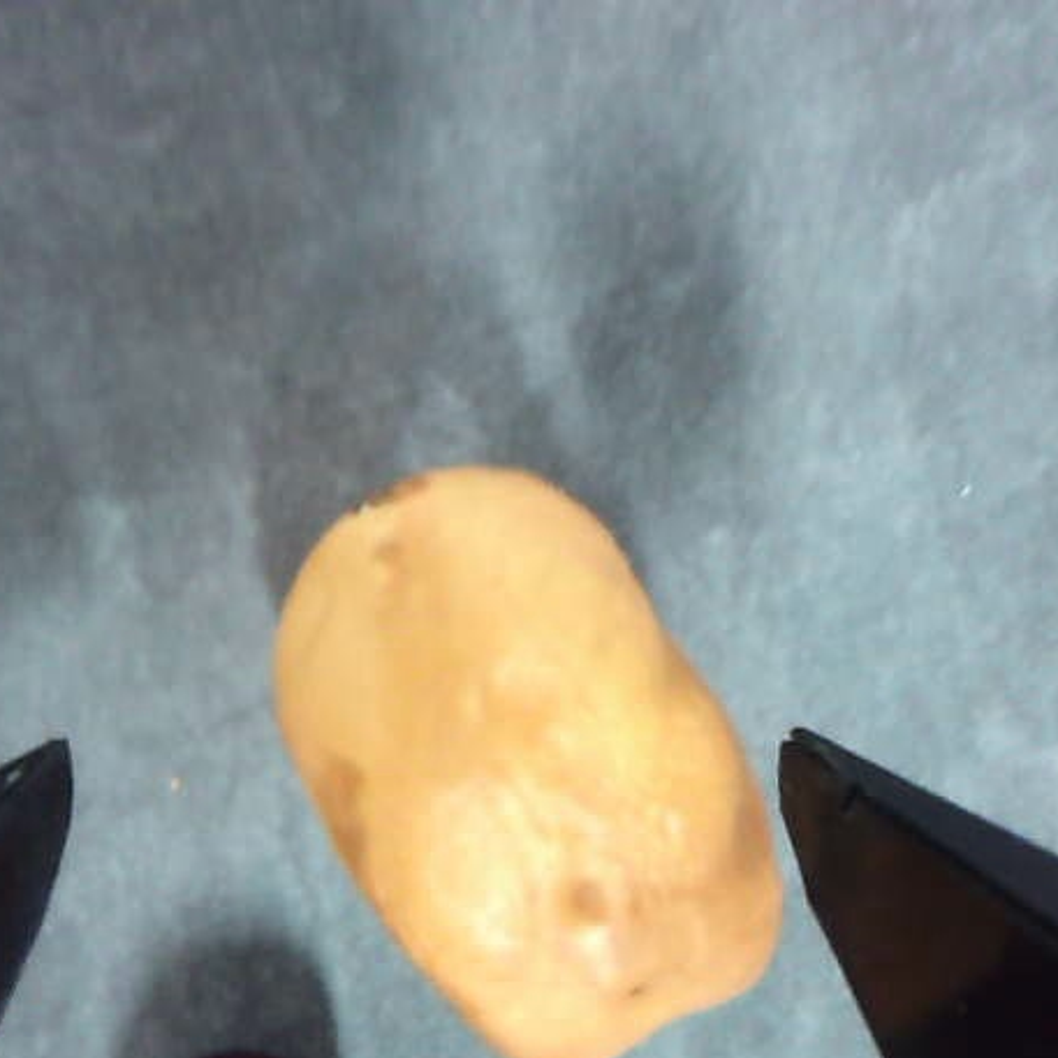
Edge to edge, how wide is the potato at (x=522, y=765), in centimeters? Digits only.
5.4
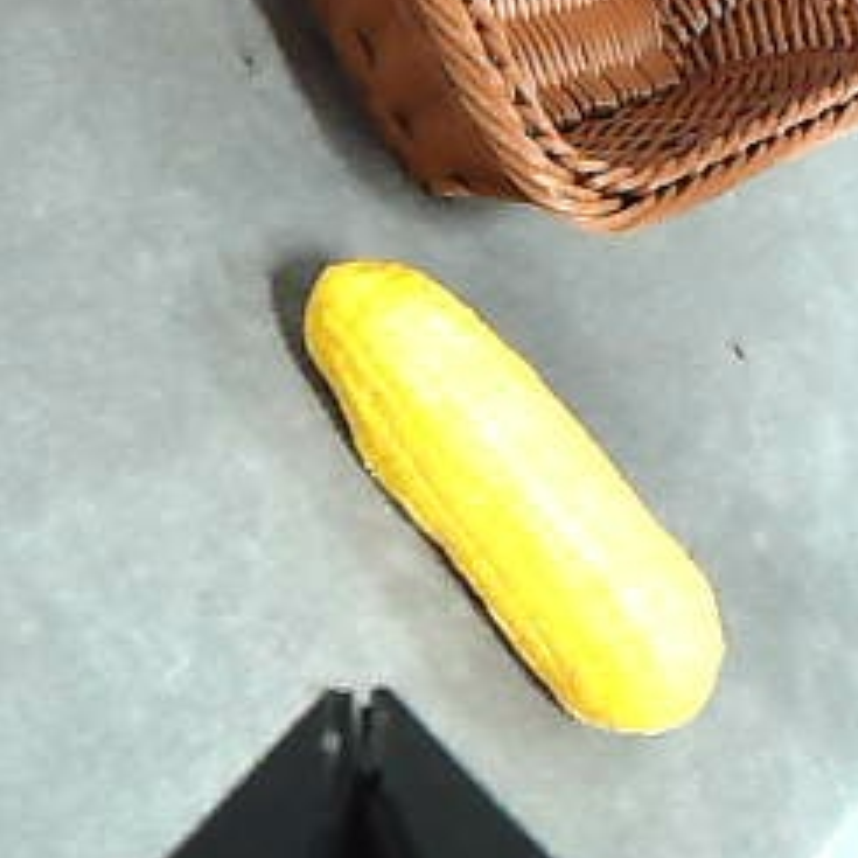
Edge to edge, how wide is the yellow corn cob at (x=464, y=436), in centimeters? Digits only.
4.2
